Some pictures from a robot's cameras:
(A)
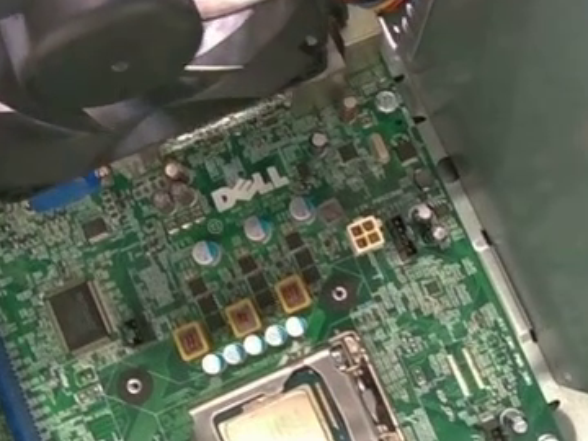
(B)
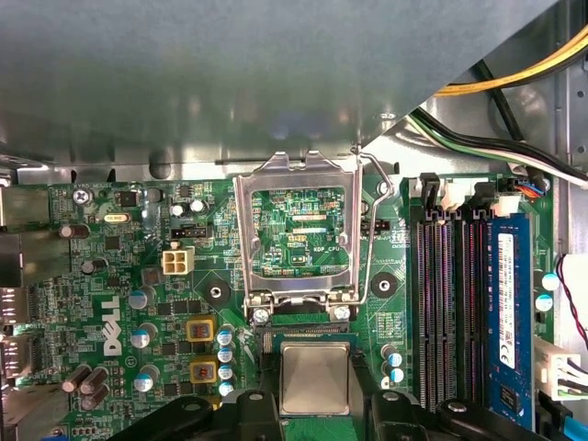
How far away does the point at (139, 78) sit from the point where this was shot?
Maybe 6.3 cm.
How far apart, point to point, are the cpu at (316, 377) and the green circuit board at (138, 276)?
Close to 8.9 cm.
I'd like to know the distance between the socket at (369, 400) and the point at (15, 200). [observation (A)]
The distance is about 12.3 cm.
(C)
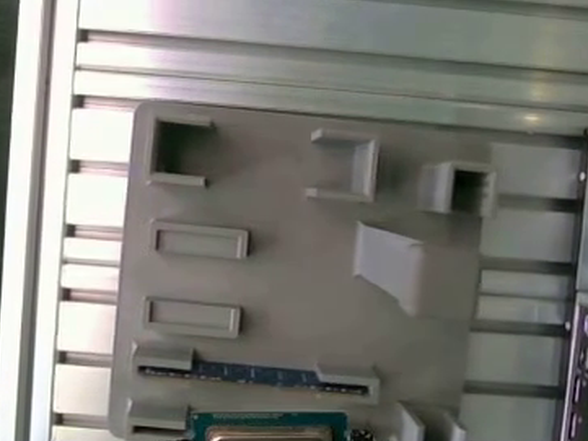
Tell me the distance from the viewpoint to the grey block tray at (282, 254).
About 39.7 cm from the camera.
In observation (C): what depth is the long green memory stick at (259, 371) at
Approximately 39.1 cm.
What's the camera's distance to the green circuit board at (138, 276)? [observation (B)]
It's 16.0 cm away.
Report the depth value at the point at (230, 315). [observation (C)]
Roughly 38.5 cm from the viewpoint.
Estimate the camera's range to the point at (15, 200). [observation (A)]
Maybe 17.5 cm.
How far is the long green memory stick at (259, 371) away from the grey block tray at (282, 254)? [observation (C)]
About 7.2 cm.
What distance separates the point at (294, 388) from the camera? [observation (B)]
About 15.4 cm.
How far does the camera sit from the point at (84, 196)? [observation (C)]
About 38.9 cm from the camera.
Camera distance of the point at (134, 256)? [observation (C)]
38.6 cm.
